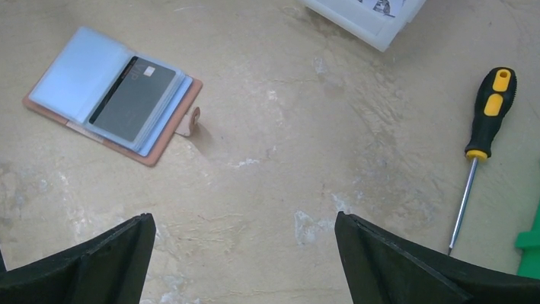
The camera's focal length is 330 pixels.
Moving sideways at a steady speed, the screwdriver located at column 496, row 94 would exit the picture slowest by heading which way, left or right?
left

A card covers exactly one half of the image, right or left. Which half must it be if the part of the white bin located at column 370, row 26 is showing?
left

